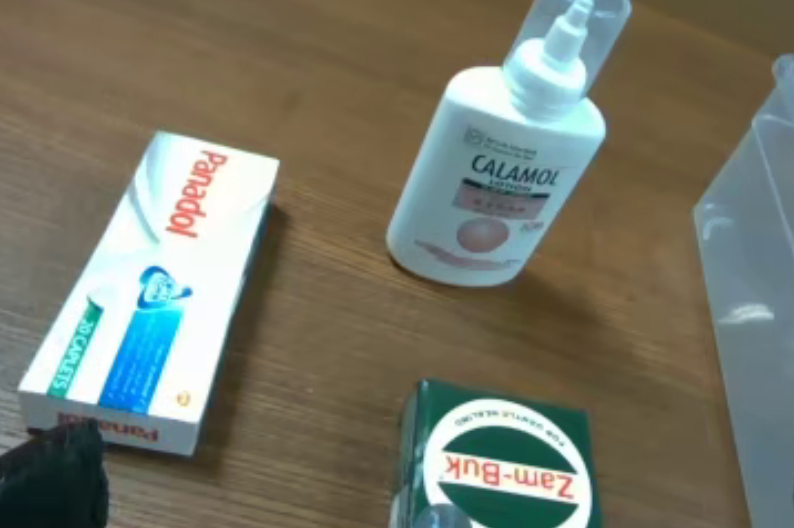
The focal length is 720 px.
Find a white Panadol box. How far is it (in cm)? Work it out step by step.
Pixel: (123, 371)
Endpoints: (82, 272), (229, 318)
Apparent span = √((229 − 82)² + (318 − 272)²) = 154 px
True span ≈ 4.9 cm
Distance from the camera = focal length × true span ÷ apparent span = 720 × 4.9 ÷ 154 = 22.9 cm
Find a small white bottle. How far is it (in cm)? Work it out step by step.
Pixel: (515, 134)
Endpoints: (444, 94), (587, 165)
Apparent span = √((587 − 444)² + (165 − 94)²) = 160 px
True span ≈ 6.0 cm
Distance from the camera = focal length × true span ÷ apparent span = 720 × 6.0 ÷ 160 = 27.0 cm
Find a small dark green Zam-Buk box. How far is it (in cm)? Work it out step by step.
Pixel: (495, 506)
Endpoints: (394, 483), (598, 513)
Apparent span = √((598 − 394)² + (513 − 483)²) = 206 px
True span ≈ 6.5 cm
Distance from the camera = focal length × true span ÷ apparent span = 720 × 6.5 ÷ 206 = 22.7 cm
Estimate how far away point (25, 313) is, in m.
0.242
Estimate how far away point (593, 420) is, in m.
0.287
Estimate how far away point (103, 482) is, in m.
0.096
